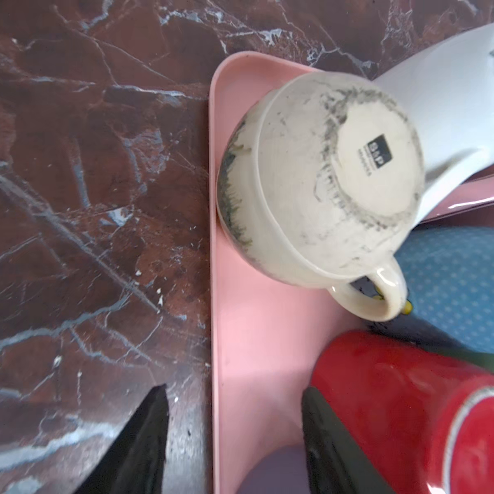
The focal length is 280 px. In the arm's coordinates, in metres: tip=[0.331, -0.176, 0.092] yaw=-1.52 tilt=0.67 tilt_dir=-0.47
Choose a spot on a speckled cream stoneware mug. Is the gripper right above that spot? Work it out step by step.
Speckled cream stoneware mug: pixel (315, 171)
Where the gripper would land: (186, 349)
Error right in the picture ≈ 0.028 m
Error up in the picture ≈ 0.078 m
Picture right, in the arm's axes = (cos(yaw), sin(yaw)) = (cos(-1.52), sin(-1.52)) = (0.051, -0.999)
Picture up, in the arm's axes = (-sin(yaw), cos(yaw)) = (0.999, 0.051)
Move = error right × picture right + error up × picture up = 0.028 × (0.051, -0.999) + 0.078 × (0.999, 0.051) = (0.079, -0.024) m
Target = tip + move = (0.331, -0.176) + (0.079, -0.024) = (0.410, -0.200) m
Distance to move = √(0.079² + (-0.024)²) = 0.083 m
Lined up (within 0.02 m)? 0.083 ≥ 0.02, so no
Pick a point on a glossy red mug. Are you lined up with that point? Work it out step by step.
Glossy red mug: pixel (401, 406)
Where the gripper would land: (186, 349)
Error right in the picture ≈ 0.095 m
Error up in the picture ≈ -0.021 m
Picture right, in the arm's axes = (cos(yaw), sin(yaw)) = (cos(-1.52), sin(-1.52)) = (0.051, -0.999)
Picture up, in the arm's axes = (-sin(yaw), cos(yaw)) = (0.999, 0.051)
Move = error right × picture right + error up × picture up = 0.095 × (0.051, -0.999) + (-0.021) × (0.999, 0.051) = (-0.016, -0.096) m
Target = tip + move = (0.331, -0.176) + (-0.016, -0.096) = (0.315, -0.272) m
Distance to move = √((-0.016)² + (-0.096)²) = 0.097 m
Lined up (within 0.02 m)? 0.097 ≥ 0.02, so no
